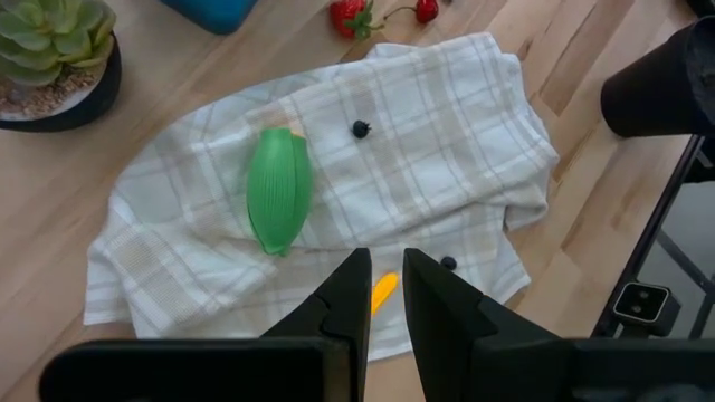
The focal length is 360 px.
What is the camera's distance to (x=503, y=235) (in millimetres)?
372

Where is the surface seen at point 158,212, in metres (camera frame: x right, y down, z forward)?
(-0.142, 0.006, 0.254)

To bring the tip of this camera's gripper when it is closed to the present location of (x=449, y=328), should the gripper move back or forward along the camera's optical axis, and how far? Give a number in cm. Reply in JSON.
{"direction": "back", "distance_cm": 4.1}

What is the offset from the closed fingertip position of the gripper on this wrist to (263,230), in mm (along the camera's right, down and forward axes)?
(-77, -1, 142)

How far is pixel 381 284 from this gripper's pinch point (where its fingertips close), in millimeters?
209

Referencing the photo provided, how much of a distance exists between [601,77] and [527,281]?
27.6cm

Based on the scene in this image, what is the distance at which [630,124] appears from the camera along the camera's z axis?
1.367 ft

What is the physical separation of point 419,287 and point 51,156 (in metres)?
0.29

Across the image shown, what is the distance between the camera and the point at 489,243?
35.6cm

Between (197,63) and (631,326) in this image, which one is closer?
(197,63)

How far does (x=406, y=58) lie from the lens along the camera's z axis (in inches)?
12.80

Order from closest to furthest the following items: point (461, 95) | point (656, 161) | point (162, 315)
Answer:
1. point (162, 315)
2. point (461, 95)
3. point (656, 161)

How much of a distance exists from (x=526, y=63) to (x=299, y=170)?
30.7 cm

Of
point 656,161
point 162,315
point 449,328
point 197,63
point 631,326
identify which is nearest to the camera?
point 449,328

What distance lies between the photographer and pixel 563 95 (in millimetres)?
420

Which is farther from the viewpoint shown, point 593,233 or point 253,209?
point 593,233

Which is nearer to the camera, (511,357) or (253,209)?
(511,357)

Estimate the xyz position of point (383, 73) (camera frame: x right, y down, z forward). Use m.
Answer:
(0.021, -0.115, 0.316)

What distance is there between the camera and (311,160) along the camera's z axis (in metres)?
0.29

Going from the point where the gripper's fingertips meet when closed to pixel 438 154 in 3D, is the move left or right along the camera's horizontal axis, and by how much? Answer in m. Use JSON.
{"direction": "right", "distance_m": 0.064}

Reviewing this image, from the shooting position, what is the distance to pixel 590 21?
44.3cm

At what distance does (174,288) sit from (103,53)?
0.480 feet

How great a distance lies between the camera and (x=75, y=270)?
25.0 centimetres

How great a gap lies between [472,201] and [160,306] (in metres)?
0.27

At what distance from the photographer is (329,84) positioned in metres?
0.30

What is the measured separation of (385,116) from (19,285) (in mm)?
293

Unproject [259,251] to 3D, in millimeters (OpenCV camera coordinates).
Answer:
(-74, 35, 269)
